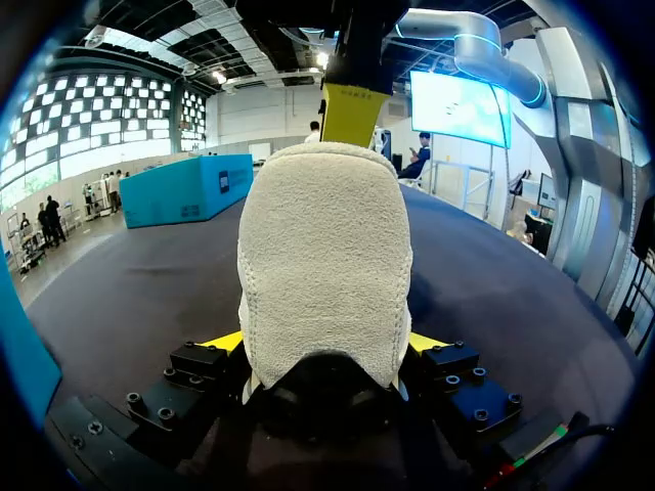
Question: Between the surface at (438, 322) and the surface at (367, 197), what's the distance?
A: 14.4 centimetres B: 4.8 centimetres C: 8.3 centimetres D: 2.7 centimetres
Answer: A

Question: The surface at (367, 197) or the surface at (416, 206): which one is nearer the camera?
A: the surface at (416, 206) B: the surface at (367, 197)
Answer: B

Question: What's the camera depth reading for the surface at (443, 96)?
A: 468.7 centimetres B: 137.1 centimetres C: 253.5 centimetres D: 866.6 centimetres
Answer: B

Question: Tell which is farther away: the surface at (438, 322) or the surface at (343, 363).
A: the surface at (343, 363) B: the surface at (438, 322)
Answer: B

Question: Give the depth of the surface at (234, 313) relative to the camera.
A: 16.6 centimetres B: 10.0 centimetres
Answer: A

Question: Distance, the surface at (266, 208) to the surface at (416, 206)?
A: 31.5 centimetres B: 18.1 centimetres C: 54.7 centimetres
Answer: C

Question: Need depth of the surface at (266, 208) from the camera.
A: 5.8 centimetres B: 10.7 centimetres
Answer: A

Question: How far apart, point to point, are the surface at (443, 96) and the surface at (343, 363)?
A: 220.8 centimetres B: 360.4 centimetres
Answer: A

